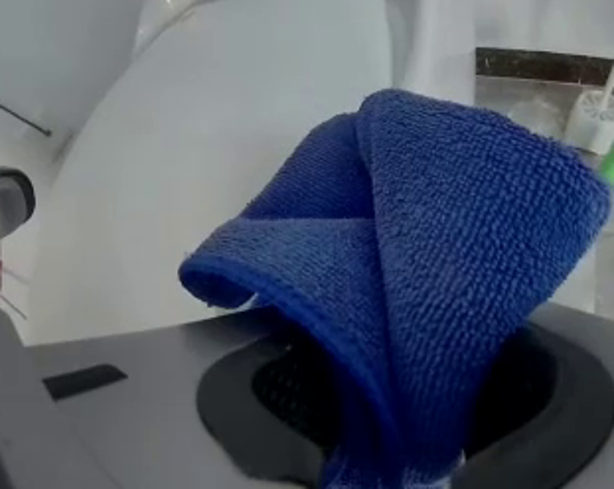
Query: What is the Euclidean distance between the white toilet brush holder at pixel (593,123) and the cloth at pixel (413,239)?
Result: 0.613 m
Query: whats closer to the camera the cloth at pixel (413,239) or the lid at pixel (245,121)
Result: The cloth
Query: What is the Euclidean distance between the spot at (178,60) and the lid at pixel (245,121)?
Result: 0.144 m
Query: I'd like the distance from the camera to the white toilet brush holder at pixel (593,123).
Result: 0.357 m
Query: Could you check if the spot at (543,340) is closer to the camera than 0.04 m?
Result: No
